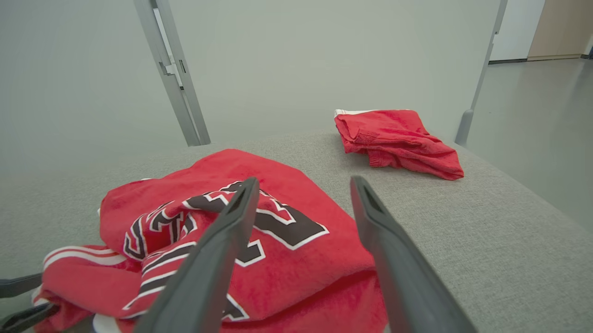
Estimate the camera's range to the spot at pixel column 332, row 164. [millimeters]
342mm
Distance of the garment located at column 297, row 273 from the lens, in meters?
0.148m
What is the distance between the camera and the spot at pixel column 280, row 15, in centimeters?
60.8cm
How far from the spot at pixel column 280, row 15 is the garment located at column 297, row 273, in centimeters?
65.9cm
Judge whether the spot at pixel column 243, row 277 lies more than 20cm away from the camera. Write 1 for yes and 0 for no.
0
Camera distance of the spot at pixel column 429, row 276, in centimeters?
6.1cm
